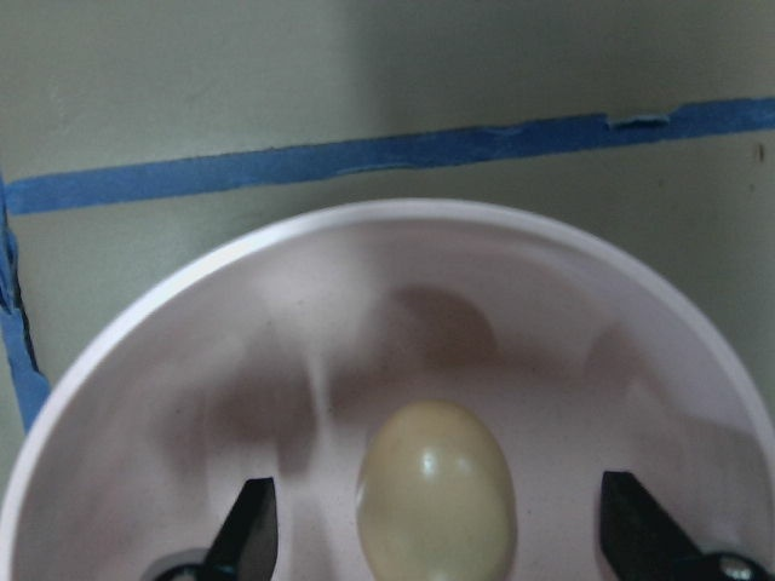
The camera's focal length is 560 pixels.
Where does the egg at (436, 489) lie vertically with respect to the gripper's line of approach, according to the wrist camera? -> up 0.3 in
